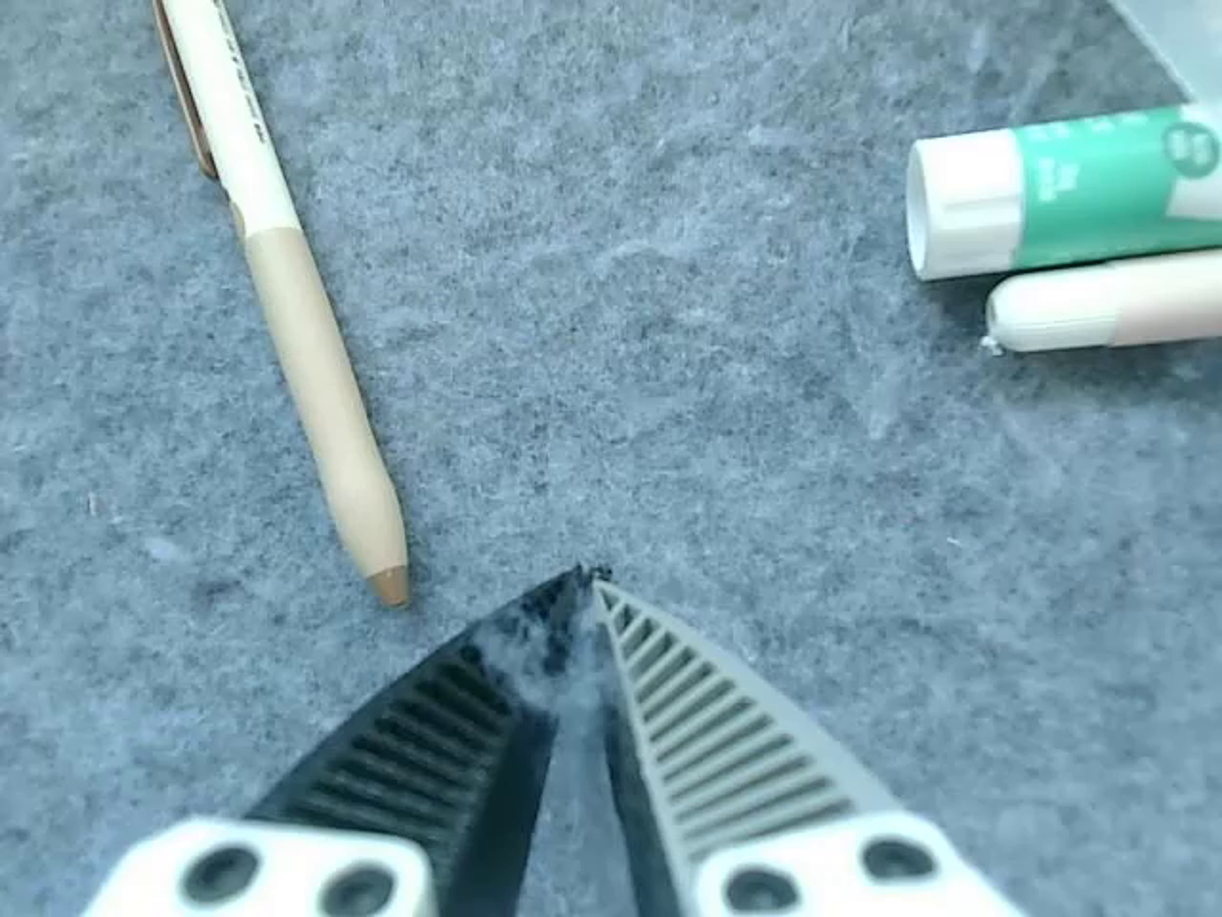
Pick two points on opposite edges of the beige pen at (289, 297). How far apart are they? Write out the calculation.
Actual span ≈ 1.1 cm
Opposite edges: (263, 307), (324, 285)
Span in the image = √((324 - 263)² + (307 - 285)²) = 65 px
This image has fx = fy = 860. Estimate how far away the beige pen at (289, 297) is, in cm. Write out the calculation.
Depth = focal length · actual span / span in the image = 860 · 1.1 / 65 = 14.6 cm
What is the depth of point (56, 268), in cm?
16.3
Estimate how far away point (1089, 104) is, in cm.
12.5
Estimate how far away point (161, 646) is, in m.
0.15
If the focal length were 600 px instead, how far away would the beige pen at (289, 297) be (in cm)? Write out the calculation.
Depth = focal length · actual span / span in the image = 600 · 1.1 / 65 = 10.2 cm
